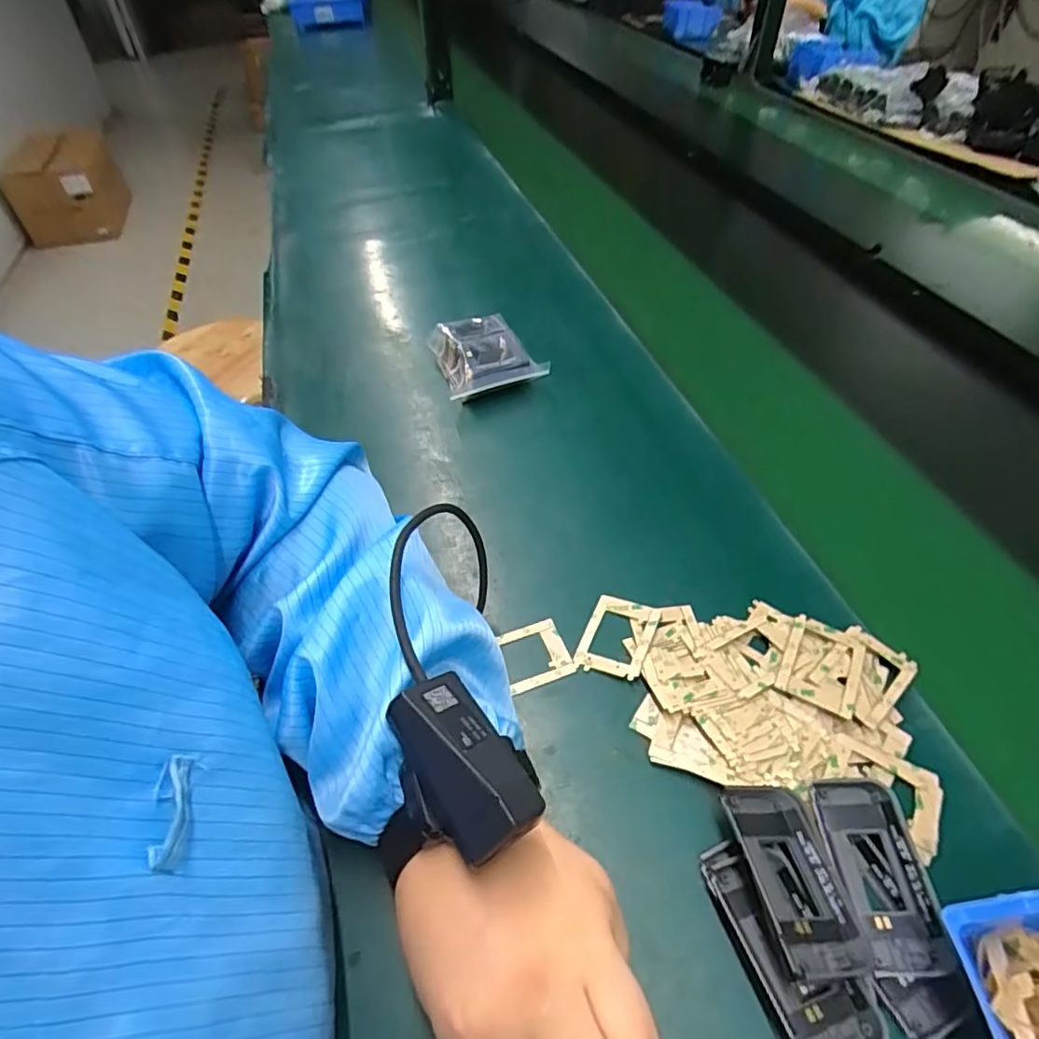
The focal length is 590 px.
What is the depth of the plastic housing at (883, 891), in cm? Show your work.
Endpoints: (847, 780), (920, 978)
Real size: about 9.4 cm
Size in pixels = sqrt((920 - 847)^2 + (978 - 780)^2) = 211 px
Distance from the camera = focal length * real size / size in pixels = 590 * 9.4 / 211 = 26.3 cm
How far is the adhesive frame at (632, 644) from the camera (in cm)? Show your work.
Endpoints: (629, 601), (603, 673)
Real size: about 4.7 cm
Size in pixels = sqrt((629 - 603)^2 + (673 - 601)^2) = 77 px
Distance from the camera = focal length * real size / size in pixels = 590 * 4.7 / 77 = 36.0 cm
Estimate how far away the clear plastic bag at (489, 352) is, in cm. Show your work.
Endpoints: (450, 394), (550, 363)
Real size: about 9.8 cm
Size in pixels = sqrt((550 - 450)^2 + (394 - 363)^2) = 105 px
Distance from the camera = focal length * real size / size in pixels = 590 * 9.8 / 105 = 55.1 cm
